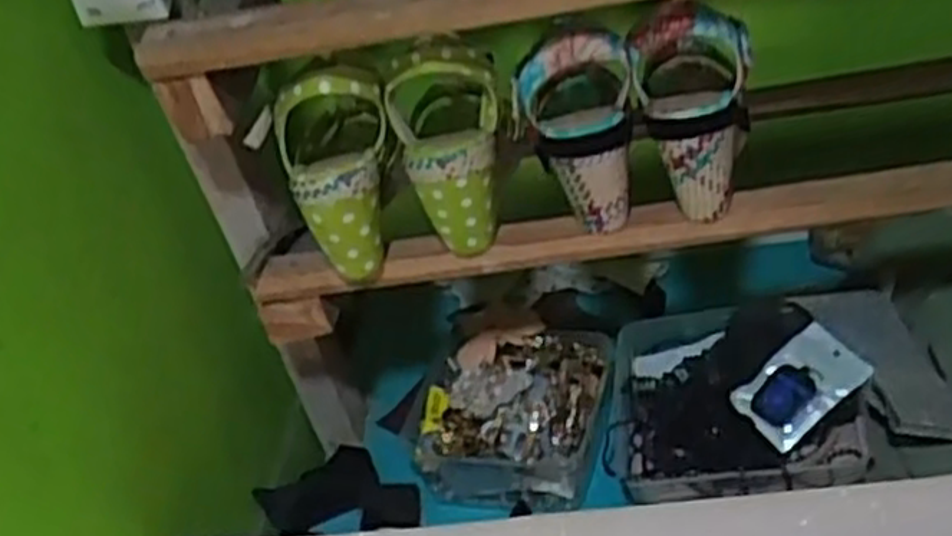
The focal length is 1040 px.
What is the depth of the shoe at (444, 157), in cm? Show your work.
Edges: (453, 35), (453, 254)
True span across the line of sight ≈ 15.3 cm
Apparent span = 254 − 35 = 219 px
Distance from the camera = focal length × true span ÷ apparent span = 1040 × 15.3 ÷ 219 = 72.7 cm
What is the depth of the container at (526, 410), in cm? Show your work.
Edges: (419, 422), (600, 422)
True span across the line of sight ≈ 16.0 cm
Apparent span = 600 − 419 = 181 px
Distance from the camera = focal length × true span ÷ apparent span = 1040 × 16.0 ÷ 181 = 91.9 cm
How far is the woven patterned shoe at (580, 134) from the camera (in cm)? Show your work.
Edges: (592, 26), (592, 233)
True span across the line of sight ≈ 14.5 cm
Apparent span = 233 − 26 = 207 px
Distance from the camera = focal length × true span ÷ apparent span = 1040 × 14.5 ÷ 207 = 72.9 cm
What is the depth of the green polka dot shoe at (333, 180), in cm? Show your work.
Edges: (345, 65), (345, 282)
True span across the line of sight ≈ 15.4 cm
Apparent span = 282 − 65 = 217 px
Distance from the camera = focal length × true span ÷ apparent span = 1040 × 15.4 ÷ 217 = 73.8 cm
